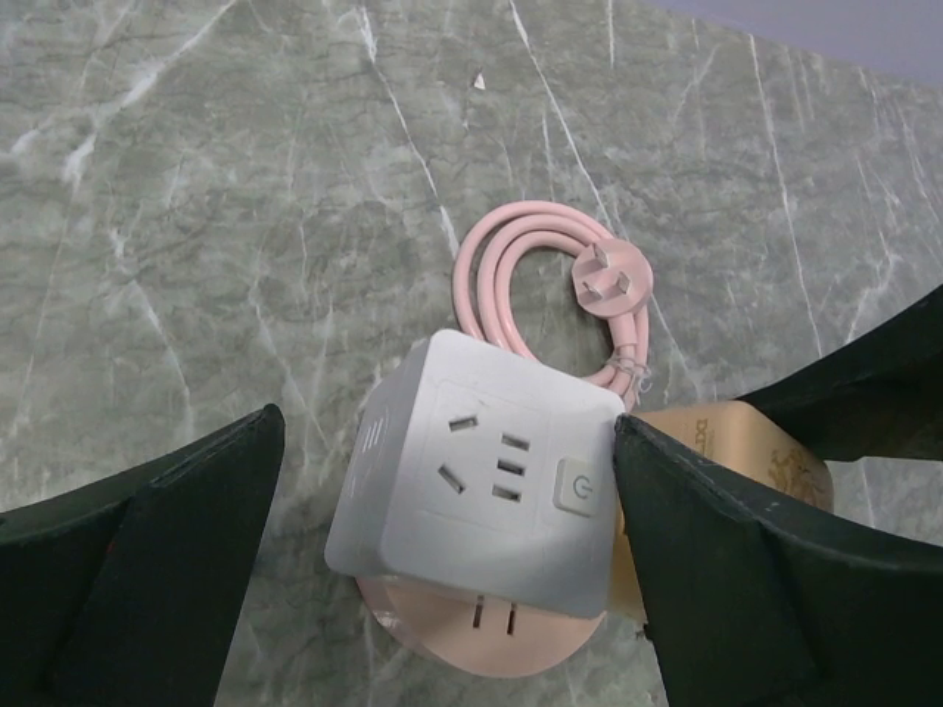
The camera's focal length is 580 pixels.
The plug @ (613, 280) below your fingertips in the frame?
No.
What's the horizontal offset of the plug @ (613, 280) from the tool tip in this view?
Best guess: 7.0cm right.
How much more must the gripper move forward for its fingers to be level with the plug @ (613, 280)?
About 11.5cm.
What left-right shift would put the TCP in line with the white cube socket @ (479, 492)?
My estimate is 0.8cm right.
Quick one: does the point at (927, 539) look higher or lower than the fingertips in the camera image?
The point at (927, 539) is lower in the camera image.
